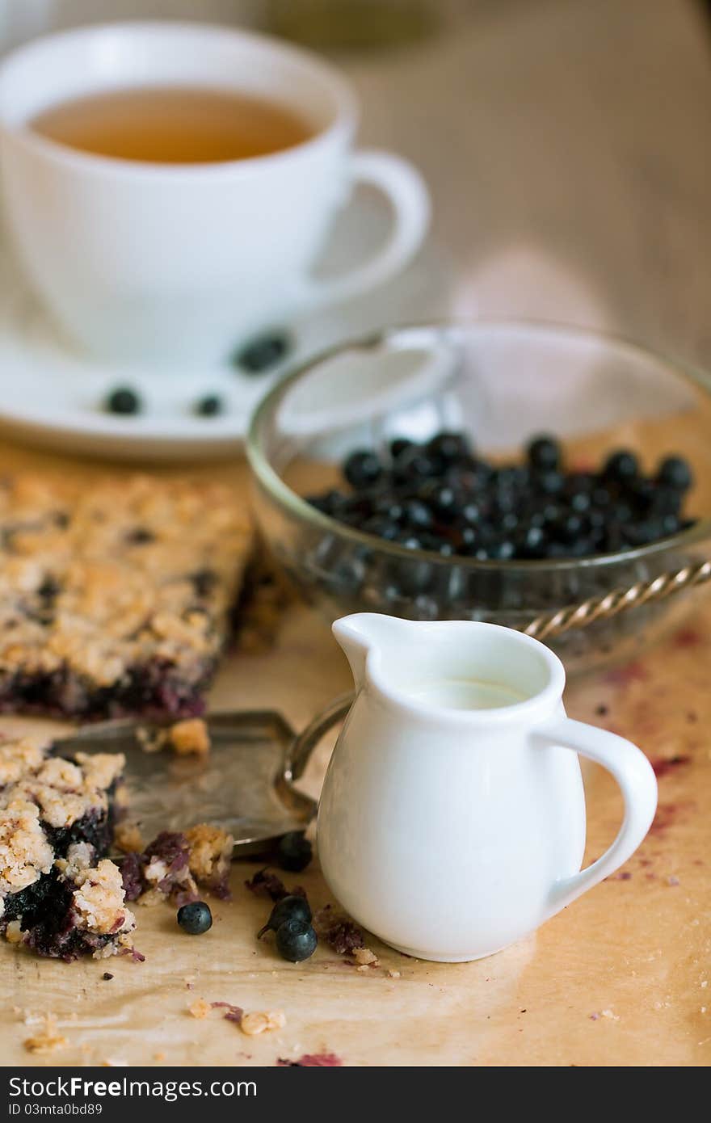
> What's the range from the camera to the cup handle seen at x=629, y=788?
18.2 inches
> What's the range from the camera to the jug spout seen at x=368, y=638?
19.0 inches
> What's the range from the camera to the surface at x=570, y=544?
23.9 inches
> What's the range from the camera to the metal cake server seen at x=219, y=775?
22.0 inches
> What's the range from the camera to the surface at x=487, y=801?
18.3 inches
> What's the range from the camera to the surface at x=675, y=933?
20.5 inches
